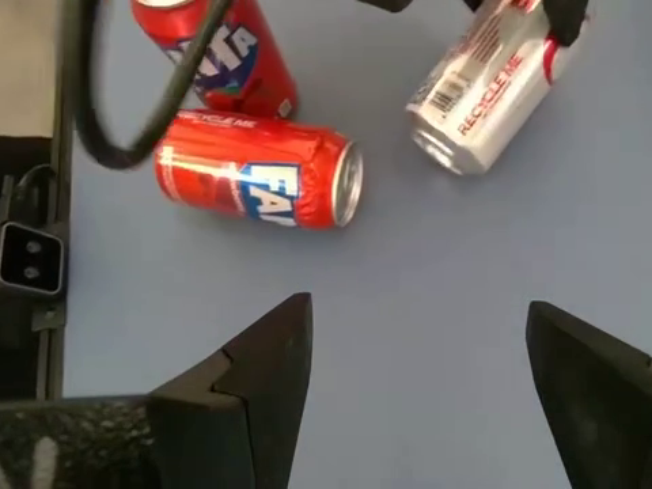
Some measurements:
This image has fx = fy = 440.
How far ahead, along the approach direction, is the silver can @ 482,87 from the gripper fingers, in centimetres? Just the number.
15.7
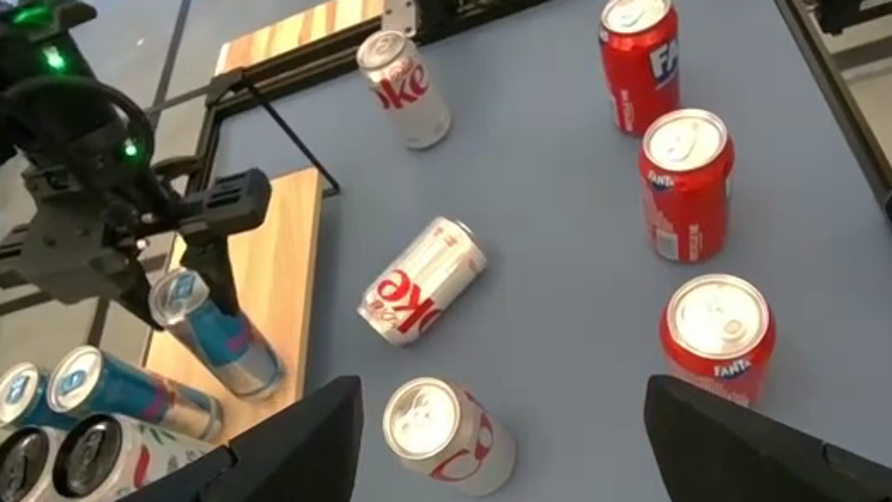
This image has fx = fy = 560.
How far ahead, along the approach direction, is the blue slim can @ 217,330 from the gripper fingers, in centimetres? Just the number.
28.8
